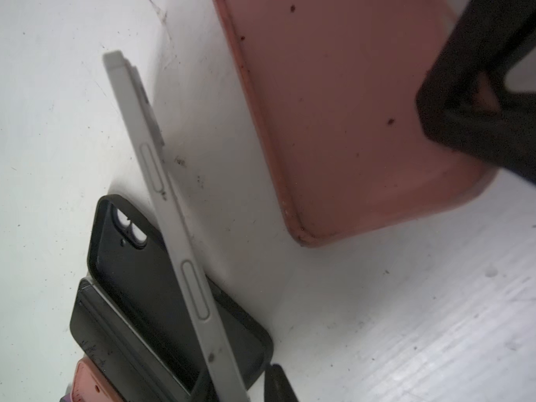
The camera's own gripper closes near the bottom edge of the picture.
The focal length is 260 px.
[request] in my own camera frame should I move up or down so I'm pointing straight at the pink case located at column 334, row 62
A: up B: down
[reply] A
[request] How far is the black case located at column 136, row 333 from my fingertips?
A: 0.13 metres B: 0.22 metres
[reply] A
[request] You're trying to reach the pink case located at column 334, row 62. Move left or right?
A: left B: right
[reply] B
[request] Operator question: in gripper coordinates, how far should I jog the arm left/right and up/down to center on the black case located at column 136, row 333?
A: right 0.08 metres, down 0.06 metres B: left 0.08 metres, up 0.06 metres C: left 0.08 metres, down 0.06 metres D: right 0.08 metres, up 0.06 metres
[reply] C
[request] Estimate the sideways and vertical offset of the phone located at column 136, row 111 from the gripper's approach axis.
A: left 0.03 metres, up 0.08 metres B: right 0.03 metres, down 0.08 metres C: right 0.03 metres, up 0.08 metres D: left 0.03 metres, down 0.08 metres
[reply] A
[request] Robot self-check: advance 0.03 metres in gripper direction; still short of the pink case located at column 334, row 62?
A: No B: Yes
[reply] B
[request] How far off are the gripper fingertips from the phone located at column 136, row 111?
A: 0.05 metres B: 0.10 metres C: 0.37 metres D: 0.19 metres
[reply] B
